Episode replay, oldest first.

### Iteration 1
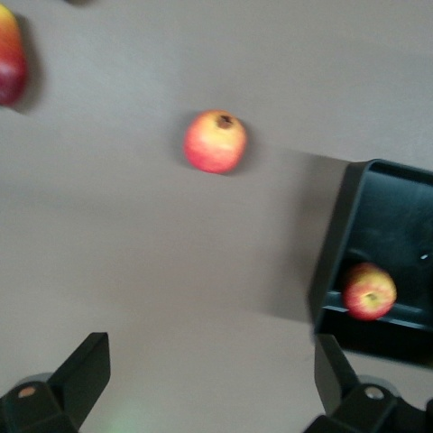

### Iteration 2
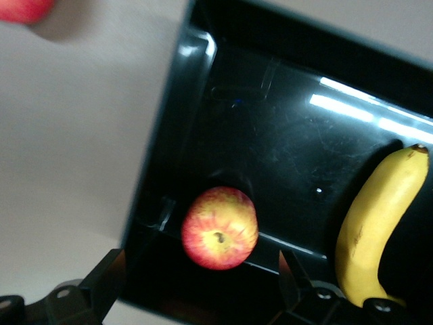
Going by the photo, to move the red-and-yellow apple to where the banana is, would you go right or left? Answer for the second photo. Right
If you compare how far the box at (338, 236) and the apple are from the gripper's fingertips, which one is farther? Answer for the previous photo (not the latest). The apple
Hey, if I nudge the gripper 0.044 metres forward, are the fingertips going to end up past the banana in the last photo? No
